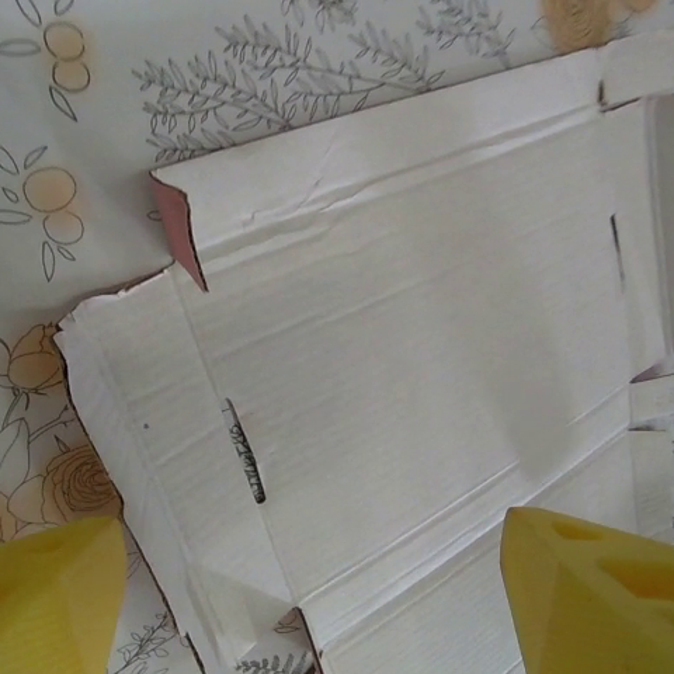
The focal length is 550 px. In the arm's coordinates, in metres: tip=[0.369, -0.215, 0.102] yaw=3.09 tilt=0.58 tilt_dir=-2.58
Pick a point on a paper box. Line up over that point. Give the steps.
Paper box: pixel (443, 274)
Where the gripper would land: (178, 421)
Gap right in the image ≈ 0.103 m
Gap up in the image ≈ 0.042 m
Image right, in the arm's axes = (cos(yaw), sin(yaw)) = (cos(3.09), sin(3.09)) = (-0.999, 0.052)
Image up, in the arm's axes = (-sin(yaw), cos(yaw)) = (-0.052, -0.999)
Move = gap right * image right + gap up * image up = 0.103 * (-0.999, 0.052) + 0.042 * (-0.052, -0.999) = (-0.105, -0.037) m
New position = tip + move = (0.369, -0.215) + (-0.105, -0.037) = (0.264, -0.252) m
Distance to move = sqrt((-0.105)^2 + (-0.037)^2) = 0.111 m
Already lined up (within 0.02 m)? 0.111 >= 0.02, so no
